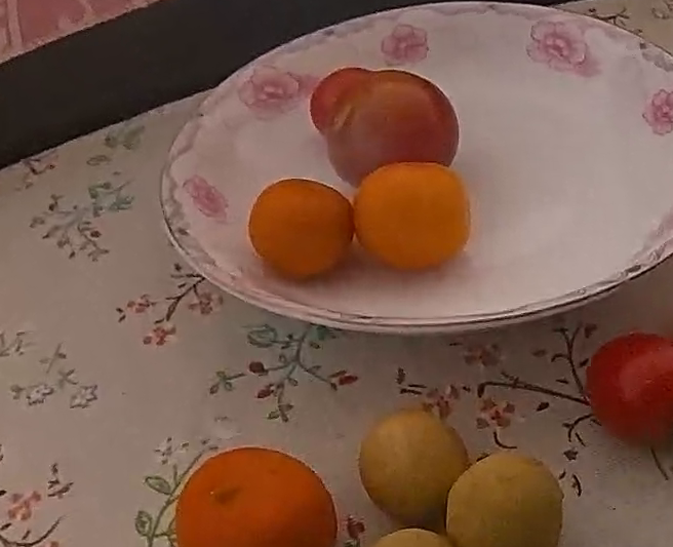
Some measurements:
is the spot at pixel (x=123, y=54) more distant from the lens than the spot at pixel (x=220, y=141)
Write 1 for yes and 0 for no.
Answer: 1
The spot at pixel (x=507, y=48) is how far from the camera? (Unit: inches) Roughly is fine.
Answer: Close to 12 in.
Using depth, how far is the spot at pixel (x=214, y=473) from the spot at pixel (x=123, y=54)? (Unit: inches) Roughly is fine.
Answer: About 9 in.
In this picture, how far from the camera is the spot at pixel (x=80, y=444)? (Unit: inches) Roughly is fine.
Answer: Approximately 8 in.
Which is closest to the camera between the spot at pixel (x=82, y=290) and the spot at pixel (x=214, y=501)?
Answer: The spot at pixel (x=214, y=501) is nearer.
What distance is the spot at pixel (x=214, y=473) from the camera at? (Unit: inches) Roughly is fine.
Answer: Roughly 6 in from the viewpoint.
Let me check the distance from the spot at pixel (x=82, y=290) to the spot at pixel (x=220, y=141). (Unit: inches) Roughly is fine.
Answer: Looks like 3 in.
